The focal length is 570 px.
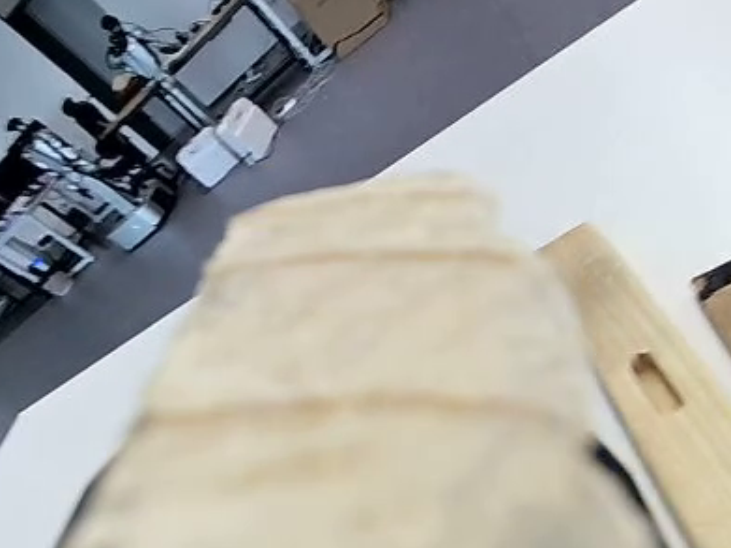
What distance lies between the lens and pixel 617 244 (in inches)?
11.78

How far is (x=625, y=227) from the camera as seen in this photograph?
0.304 metres

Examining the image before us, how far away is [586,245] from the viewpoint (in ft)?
0.932

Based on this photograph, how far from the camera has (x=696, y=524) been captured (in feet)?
0.626

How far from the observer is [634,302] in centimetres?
25.0

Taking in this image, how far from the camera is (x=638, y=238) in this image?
29.3cm

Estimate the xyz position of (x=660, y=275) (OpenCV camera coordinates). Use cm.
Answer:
(14.3, 0.1, 27.1)

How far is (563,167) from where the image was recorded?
36.2 cm

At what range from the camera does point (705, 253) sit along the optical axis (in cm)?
26.4

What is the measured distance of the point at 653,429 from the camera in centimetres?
21.7
